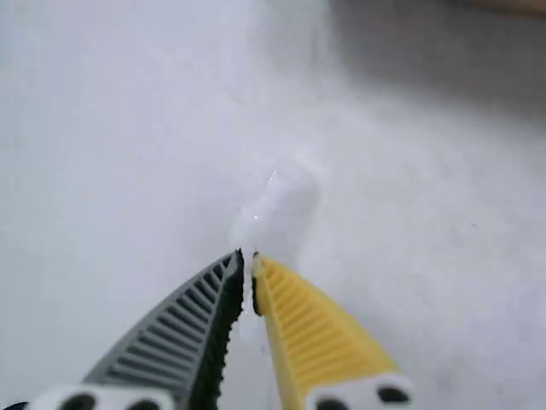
Tell me: the spot at (10, 240) or the spot at (379, 325), which is nearer the camera?
The spot at (379, 325)
Tell me: the spot at (456, 55) or the spot at (148, 141), which is nearer the camera?
The spot at (456, 55)
Estimate how far the spot at (456, 55) lies from the spot at (532, 276) in the physical scene.
8.6 cm
Nearer to camera: the spot at (532, 276), or the spot at (31, 24)?
The spot at (532, 276)
